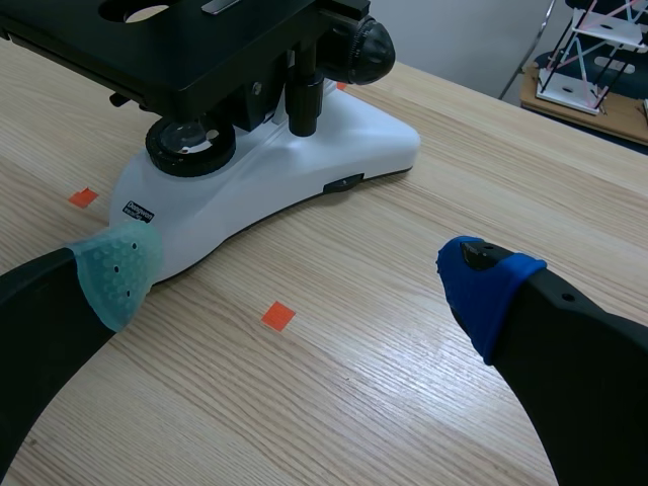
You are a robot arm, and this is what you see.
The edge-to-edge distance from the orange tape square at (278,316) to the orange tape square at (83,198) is 20 centimetres.
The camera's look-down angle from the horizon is 55°.
